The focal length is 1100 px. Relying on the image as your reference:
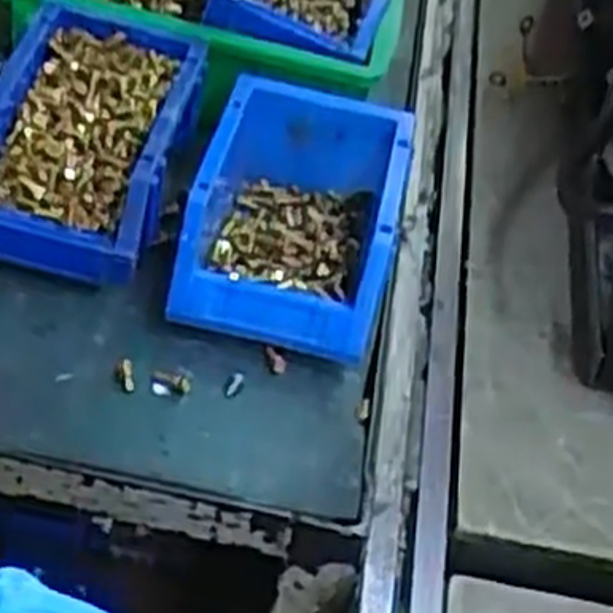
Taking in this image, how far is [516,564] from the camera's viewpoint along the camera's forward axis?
557 millimetres

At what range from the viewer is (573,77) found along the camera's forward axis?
0.846m

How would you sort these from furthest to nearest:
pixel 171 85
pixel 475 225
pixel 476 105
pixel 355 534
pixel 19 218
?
pixel 476 105 → pixel 475 225 → pixel 171 85 → pixel 19 218 → pixel 355 534

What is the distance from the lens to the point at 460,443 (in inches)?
23.94

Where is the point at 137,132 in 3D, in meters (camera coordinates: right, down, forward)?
(-0.095, -0.097, 0.618)

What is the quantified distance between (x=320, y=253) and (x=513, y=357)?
13.2 centimetres

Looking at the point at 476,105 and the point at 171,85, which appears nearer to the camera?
the point at 171,85

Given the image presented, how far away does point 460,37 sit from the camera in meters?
0.946

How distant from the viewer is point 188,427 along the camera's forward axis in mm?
556

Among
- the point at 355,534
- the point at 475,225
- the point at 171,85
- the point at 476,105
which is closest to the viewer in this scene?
the point at 355,534

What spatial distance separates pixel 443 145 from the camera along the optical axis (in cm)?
81.6

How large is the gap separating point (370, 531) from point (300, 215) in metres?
0.205

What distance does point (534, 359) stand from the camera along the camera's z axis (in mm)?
658

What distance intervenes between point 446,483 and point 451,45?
463 mm

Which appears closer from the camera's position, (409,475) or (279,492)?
(279,492)

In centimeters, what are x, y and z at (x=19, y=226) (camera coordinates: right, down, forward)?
(-15.2, -4.2, 58.2)

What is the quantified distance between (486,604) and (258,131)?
11.76 inches

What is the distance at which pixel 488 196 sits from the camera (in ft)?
2.460

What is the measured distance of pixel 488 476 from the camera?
0.595 metres

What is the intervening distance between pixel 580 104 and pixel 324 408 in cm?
38.9

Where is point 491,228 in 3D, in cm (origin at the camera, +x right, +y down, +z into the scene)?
(12.1, -5.1, 72.9)

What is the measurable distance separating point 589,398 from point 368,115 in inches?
8.17

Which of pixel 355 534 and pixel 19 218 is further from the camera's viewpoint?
pixel 19 218
